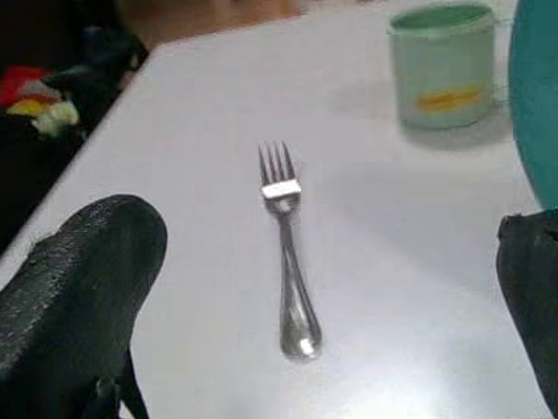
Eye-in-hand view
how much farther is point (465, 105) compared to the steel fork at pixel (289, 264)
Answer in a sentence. The difference in camera distance, point (465, 105) minus the steel fork at pixel (289, 264), is 3.0 in.
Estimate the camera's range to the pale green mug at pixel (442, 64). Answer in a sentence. The pale green mug at pixel (442, 64) appears at a camera distance of 15.2 in.
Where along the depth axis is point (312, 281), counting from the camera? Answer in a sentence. In this image, the depth of point (312, 281) is roughly 12.3 in.
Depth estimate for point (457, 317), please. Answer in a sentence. The camera sees point (457, 317) at a depth of 10.4 in.
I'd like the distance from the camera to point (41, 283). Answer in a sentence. The camera sees point (41, 283) at a depth of 2.8 in.
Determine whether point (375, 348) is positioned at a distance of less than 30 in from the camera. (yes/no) Yes.
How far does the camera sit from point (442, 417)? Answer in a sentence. Looking through the camera, point (442, 417) is about 8.8 in away.
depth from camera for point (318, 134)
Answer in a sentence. The distance between the camera and point (318, 134) comes out to 18.1 in.
